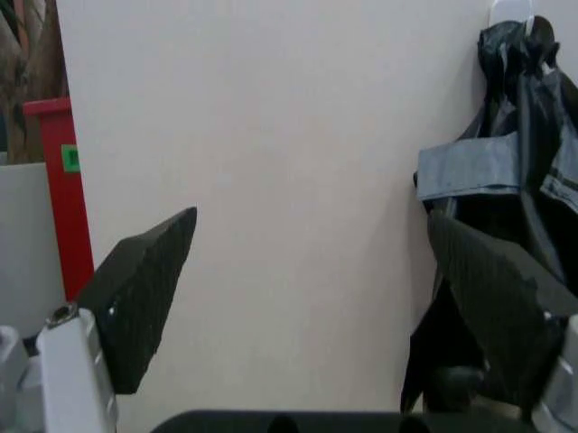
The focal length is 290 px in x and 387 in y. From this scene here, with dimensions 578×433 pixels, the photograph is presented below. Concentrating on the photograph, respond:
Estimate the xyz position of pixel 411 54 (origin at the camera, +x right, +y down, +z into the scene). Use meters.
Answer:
(0.166, -0.164, 0.395)

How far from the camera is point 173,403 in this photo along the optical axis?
49.4 centimetres

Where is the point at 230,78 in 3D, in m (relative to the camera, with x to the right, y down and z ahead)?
(-0.077, -0.142, 0.400)

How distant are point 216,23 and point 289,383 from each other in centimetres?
42.1

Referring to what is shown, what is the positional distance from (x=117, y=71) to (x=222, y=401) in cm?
41.1

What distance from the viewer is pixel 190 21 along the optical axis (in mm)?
386

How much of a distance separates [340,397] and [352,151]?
0.30 meters

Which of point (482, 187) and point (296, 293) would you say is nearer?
point (482, 187)

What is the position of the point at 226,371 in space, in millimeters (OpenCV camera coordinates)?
(-101, 190, 482)

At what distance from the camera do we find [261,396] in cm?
49.0

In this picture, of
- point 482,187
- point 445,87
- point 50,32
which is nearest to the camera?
point 482,187

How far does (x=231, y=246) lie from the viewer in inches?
17.48

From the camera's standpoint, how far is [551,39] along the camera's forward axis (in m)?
0.36

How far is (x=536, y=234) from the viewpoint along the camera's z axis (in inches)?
12.41

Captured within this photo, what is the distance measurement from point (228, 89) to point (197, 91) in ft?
0.14

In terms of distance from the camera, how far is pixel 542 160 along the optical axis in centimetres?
32.2

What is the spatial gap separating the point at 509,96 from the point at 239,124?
13.66 inches

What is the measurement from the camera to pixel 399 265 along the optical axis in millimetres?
449

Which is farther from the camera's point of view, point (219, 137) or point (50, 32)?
point (50, 32)

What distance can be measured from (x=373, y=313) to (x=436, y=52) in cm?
29.5

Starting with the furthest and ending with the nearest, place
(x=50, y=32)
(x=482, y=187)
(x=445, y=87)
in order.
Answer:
(x=50, y=32), (x=445, y=87), (x=482, y=187)

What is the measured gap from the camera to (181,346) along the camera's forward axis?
474 mm
